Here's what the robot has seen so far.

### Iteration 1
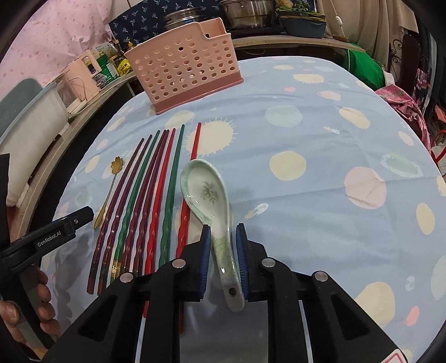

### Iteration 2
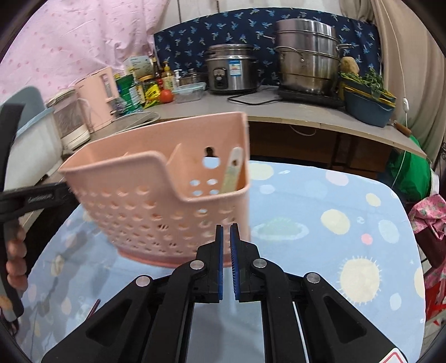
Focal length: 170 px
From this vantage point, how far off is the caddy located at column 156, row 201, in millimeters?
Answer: 118mm or so.
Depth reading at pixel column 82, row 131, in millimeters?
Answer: Pixel column 82, row 131 sits about 450mm away.
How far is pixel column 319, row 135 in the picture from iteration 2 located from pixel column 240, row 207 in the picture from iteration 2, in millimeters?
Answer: Around 555mm.
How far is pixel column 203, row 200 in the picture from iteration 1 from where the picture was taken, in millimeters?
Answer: Roughly 141mm.
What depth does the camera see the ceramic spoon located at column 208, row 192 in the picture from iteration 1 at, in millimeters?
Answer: Around 140mm.
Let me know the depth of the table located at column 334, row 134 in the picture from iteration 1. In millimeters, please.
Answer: Around 158mm.
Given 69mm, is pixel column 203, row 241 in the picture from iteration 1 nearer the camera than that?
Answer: No
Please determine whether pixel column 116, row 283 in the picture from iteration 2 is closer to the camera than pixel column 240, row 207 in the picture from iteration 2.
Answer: No
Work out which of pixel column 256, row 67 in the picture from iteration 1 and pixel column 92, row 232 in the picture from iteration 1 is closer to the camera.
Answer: That's pixel column 92, row 232 in the picture from iteration 1.
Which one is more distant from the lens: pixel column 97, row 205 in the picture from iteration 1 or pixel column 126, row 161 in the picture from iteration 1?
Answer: Pixel column 126, row 161 in the picture from iteration 1 is the farther one.
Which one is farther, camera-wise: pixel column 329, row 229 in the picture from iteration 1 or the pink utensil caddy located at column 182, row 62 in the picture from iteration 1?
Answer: Farther: the pink utensil caddy located at column 182, row 62 in the picture from iteration 1
